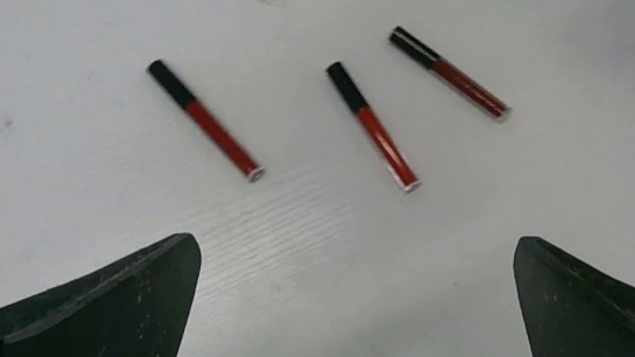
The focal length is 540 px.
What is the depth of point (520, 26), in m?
0.414
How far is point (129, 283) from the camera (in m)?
0.109
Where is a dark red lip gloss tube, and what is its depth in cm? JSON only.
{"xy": [160, 72], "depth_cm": 35.5}
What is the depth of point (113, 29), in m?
0.366
